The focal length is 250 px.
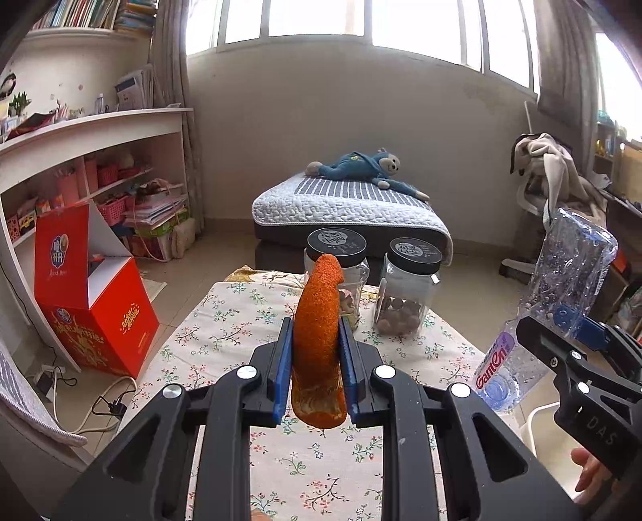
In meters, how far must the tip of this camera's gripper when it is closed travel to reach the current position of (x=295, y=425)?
0.233

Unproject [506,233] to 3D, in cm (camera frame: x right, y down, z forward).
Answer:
(116.5, -19.4, 117.6)

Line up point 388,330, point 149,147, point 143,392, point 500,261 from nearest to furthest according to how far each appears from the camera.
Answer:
point 143,392 → point 388,330 → point 149,147 → point 500,261

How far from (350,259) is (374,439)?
252 mm

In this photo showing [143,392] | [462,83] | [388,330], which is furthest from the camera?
[462,83]

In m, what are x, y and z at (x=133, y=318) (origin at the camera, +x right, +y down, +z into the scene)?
(-0.543, 0.156, 0.578)

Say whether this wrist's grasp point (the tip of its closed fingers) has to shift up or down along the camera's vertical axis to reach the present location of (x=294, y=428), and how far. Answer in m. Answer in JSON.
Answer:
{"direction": "down", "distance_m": 0.180}

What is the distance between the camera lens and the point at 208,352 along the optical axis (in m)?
0.373

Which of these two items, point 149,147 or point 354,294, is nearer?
point 354,294

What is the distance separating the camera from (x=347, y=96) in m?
0.949

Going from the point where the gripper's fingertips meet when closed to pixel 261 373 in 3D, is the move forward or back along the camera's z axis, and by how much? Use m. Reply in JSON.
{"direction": "back", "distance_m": 0.050}

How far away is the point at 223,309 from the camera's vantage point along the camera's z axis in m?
0.464

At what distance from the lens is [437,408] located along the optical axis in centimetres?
6.2

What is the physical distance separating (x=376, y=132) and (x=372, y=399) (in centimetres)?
119.8

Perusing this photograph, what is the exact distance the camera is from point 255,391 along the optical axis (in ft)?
0.236

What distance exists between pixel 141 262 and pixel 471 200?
5.877 feet

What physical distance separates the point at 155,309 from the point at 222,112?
987mm

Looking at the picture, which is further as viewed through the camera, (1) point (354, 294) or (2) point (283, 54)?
(2) point (283, 54)

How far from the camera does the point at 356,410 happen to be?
0.212ft

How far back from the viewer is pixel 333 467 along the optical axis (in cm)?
22.8

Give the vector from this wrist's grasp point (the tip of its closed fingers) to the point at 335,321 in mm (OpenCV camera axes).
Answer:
(9, -9, -20)

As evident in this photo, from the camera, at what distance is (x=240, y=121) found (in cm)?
104.5

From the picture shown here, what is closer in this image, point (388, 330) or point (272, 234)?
point (388, 330)

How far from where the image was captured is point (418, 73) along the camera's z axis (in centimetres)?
83.2

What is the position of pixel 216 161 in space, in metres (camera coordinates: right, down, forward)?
(-0.531, -0.554, 1.164)

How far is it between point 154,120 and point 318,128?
753mm

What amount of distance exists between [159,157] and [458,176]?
1571 millimetres
